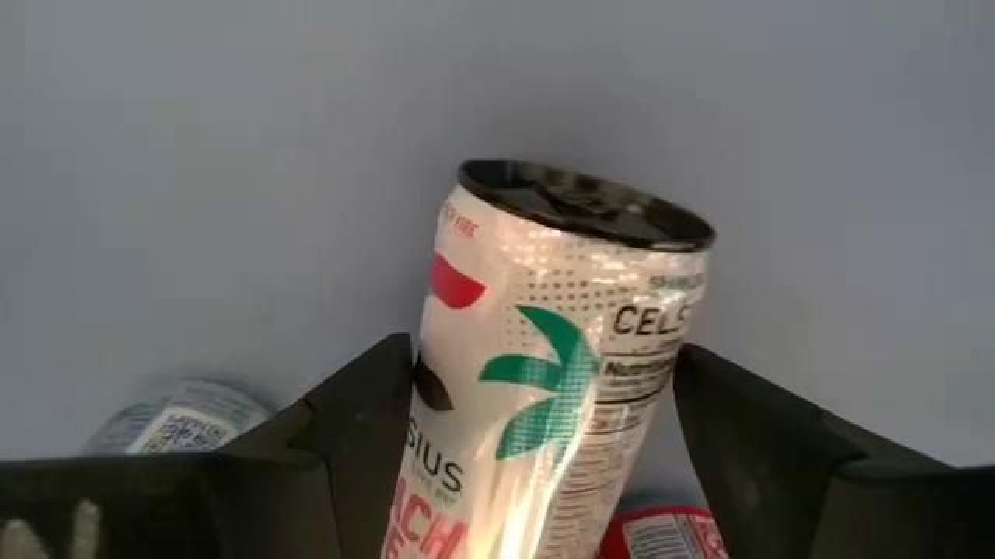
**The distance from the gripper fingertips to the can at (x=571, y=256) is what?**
I'd put it at 1.5 inches.

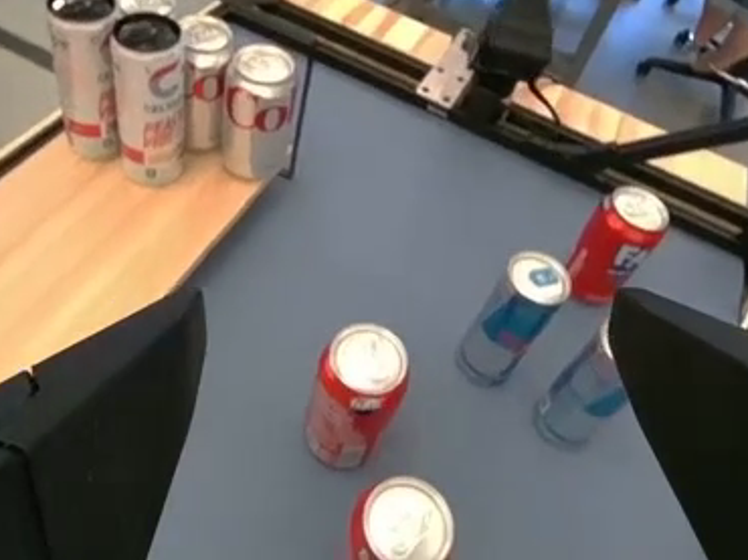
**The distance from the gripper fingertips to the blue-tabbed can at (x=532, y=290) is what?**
I'd put it at 16.8 inches.

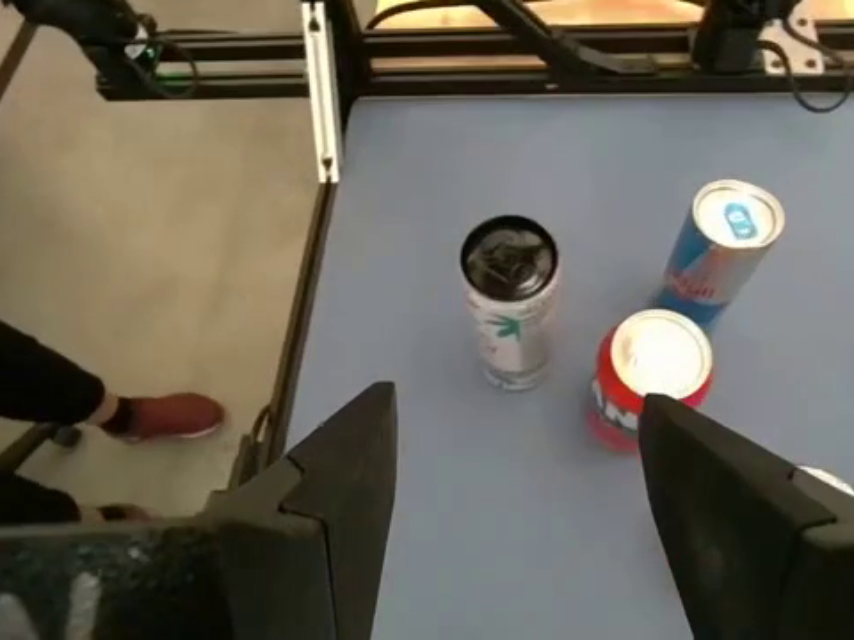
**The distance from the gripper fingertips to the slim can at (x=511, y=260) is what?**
I'd put it at 8.5 inches.

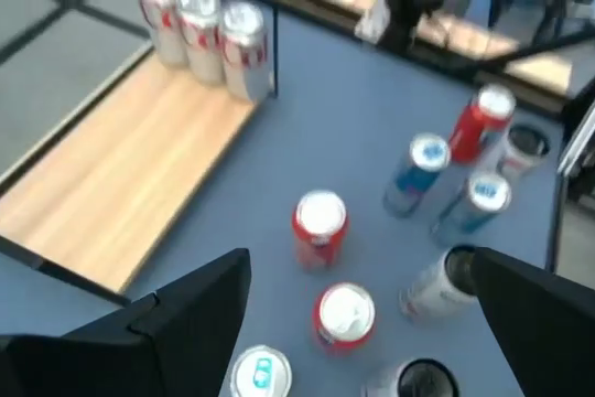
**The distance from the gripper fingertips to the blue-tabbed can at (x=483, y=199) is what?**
I'd put it at 14.2 inches.

